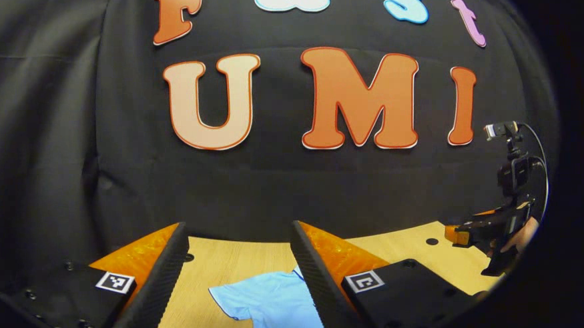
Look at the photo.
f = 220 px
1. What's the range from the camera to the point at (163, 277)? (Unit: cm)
around 8.1 cm
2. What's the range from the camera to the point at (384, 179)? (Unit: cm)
around 64.7 cm
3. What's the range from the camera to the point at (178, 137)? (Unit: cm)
around 57.9 cm
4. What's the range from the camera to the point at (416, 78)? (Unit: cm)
around 54.6 cm
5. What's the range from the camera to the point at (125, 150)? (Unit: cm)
around 53.1 cm
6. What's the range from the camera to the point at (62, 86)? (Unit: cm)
around 30.4 cm
